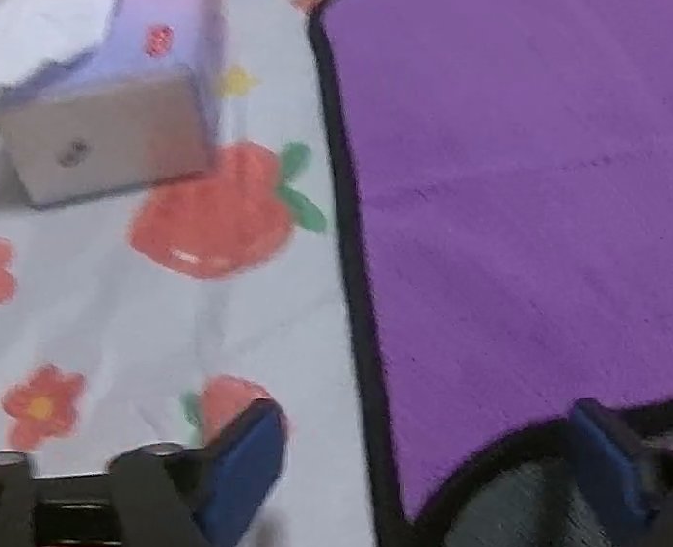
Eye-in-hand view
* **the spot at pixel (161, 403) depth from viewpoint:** 0.23 m
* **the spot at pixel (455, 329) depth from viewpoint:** 0.23 m
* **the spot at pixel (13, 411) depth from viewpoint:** 0.24 m
